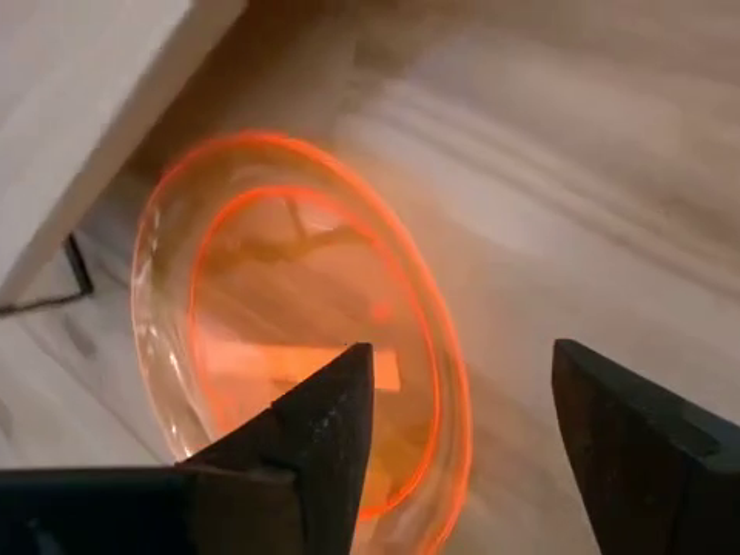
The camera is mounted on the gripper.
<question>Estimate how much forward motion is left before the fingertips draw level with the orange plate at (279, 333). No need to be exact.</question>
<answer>3 inches.</answer>
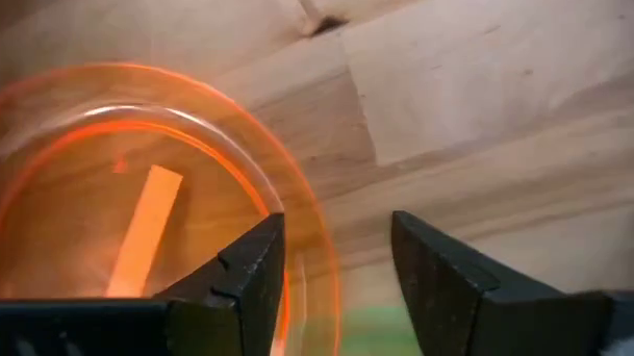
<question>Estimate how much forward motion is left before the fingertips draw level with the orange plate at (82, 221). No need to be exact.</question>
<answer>1 inch.</answer>
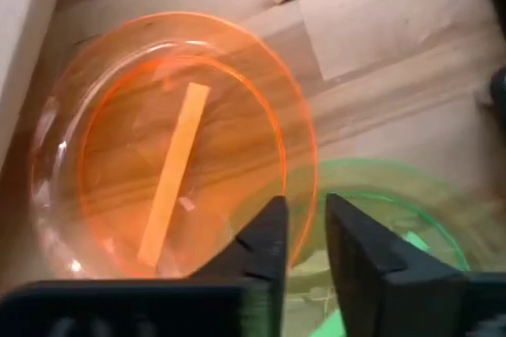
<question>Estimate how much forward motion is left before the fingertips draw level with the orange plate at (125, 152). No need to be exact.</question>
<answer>3 inches.</answer>
